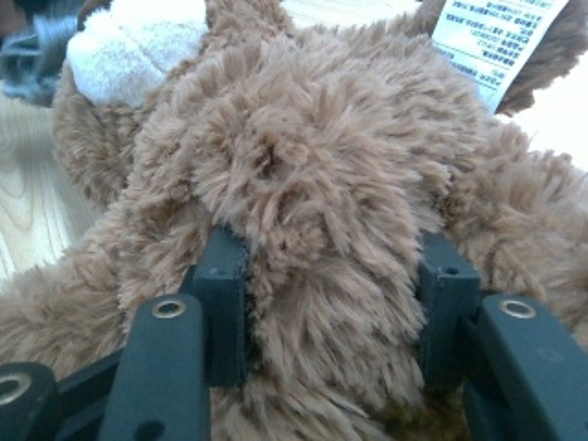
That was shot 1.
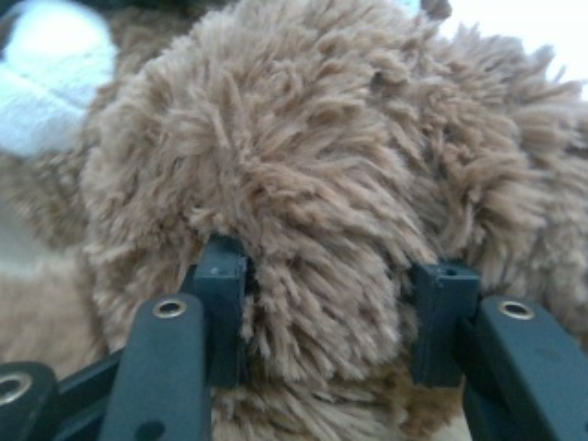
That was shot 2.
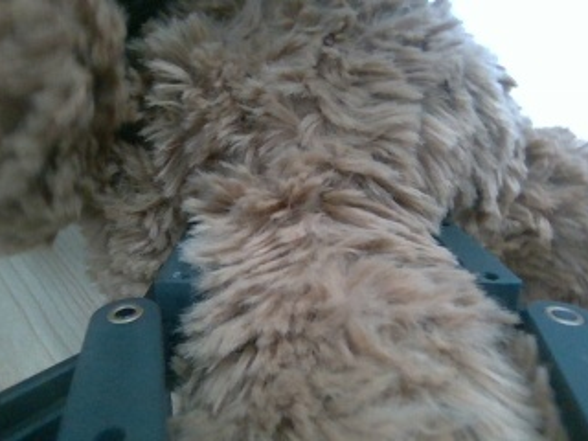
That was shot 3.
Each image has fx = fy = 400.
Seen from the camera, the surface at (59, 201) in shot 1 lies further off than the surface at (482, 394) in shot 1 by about seven inches.
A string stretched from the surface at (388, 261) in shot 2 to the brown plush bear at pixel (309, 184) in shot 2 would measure one inch.
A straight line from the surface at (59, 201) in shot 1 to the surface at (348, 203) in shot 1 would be nine inches long.
